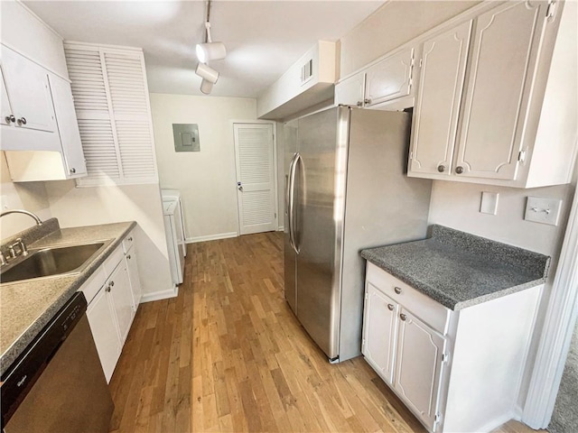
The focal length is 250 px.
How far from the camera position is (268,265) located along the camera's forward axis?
3551 millimetres

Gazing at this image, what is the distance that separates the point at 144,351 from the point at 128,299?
0.44 m

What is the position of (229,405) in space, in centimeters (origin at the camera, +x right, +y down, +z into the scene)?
(-37, 118, 157)

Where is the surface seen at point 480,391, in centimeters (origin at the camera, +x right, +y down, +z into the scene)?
(97, 89, 128)

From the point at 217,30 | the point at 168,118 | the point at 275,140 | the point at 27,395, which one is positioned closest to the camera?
the point at 27,395

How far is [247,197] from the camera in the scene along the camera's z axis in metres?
4.76

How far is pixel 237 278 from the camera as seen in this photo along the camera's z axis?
3207mm

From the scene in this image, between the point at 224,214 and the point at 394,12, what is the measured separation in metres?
3.82

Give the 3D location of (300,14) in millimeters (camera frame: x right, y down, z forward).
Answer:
(78, -1400, 1744)

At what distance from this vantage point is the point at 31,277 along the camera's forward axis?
5.51 ft

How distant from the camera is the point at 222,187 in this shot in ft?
14.9

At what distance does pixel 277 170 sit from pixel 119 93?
294cm

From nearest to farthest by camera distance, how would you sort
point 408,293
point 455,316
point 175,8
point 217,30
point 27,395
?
point 27,395
point 455,316
point 408,293
point 175,8
point 217,30

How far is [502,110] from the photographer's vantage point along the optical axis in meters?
1.07

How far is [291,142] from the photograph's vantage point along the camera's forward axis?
2084 mm

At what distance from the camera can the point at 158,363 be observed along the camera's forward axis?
6.23 ft

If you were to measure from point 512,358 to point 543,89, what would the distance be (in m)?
1.30

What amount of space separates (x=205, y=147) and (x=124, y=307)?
2.99 metres

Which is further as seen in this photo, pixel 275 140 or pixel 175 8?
pixel 275 140

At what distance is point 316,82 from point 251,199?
286cm

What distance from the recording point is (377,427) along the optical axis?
1430 millimetres

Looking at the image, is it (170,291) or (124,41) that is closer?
(124,41)

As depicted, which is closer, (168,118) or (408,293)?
(408,293)
